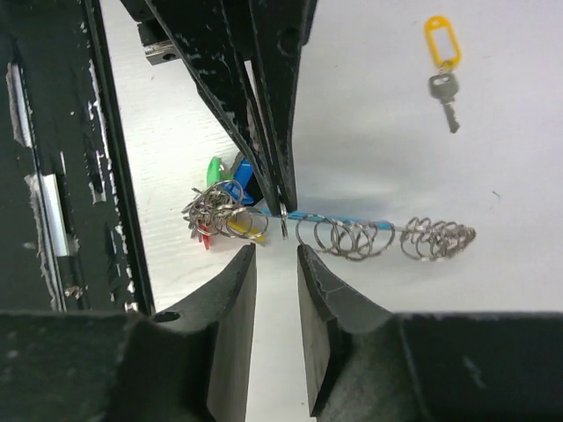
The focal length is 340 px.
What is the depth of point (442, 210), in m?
0.293
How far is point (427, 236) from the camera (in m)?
0.292
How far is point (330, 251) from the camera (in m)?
0.290
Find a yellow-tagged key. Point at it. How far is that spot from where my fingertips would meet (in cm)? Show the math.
Where the fingertips would meet: at (277, 251), depth: about 14.9 cm
Yellow-tagged key: at (441, 37), depth: about 29.8 cm
Ahead = object depth - fingertip depth = 29.8 - 14.9 = 14.9 cm
Right of the fingertips: about 14.2 cm
Down from the fingertips: about -17.0 cm
Straight-line distance = sqrt(ahead^2 + right^2 + down^2) = sqrt(14.9^2 + 14.2^2 + (-17.0)^2) = 26.7 cm
